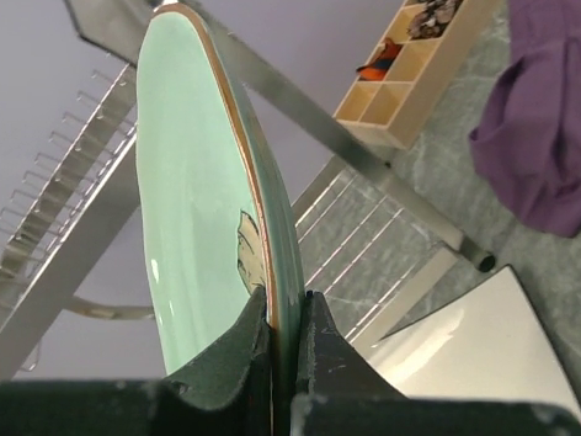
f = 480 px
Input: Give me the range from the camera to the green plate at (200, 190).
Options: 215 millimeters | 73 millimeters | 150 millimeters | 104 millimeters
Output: 215 millimeters
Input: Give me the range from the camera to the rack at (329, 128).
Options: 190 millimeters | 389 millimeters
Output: 389 millimeters
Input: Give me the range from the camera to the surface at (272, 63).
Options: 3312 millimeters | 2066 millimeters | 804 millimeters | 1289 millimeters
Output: 804 millimeters
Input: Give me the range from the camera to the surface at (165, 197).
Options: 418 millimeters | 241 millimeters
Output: 241 millimeters
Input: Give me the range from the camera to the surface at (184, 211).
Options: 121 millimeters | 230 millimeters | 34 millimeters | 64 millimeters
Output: 230 millimeters
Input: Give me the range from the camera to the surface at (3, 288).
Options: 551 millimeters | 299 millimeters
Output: 551 millimeters
